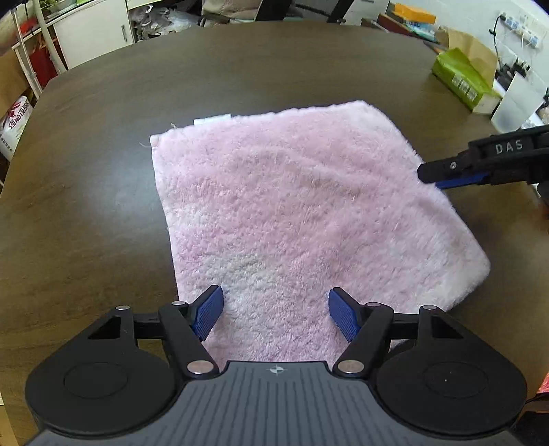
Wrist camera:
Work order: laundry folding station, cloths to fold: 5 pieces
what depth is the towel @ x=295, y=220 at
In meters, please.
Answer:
Estimated at 0.189m.
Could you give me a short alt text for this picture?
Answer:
A pink cloth lies spread out on a dark brown tabletop in front of a black robot gripper.
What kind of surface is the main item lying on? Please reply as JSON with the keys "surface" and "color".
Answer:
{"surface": "table", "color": "dark brown"}
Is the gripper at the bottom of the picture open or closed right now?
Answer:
It's open.
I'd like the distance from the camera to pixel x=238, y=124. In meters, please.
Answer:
I'd say 0.231m.
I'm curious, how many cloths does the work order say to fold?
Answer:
The work order says to fold 5 pieces.
